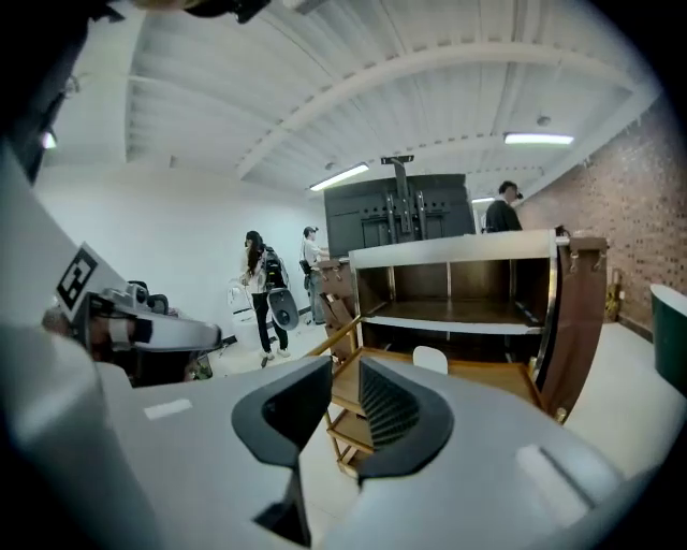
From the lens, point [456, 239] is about 44.9 centimetres away.
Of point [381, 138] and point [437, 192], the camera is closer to point [437, 192].
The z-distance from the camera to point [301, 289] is 324.1 centimetres.
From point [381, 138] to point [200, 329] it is 304.5 centimetres.
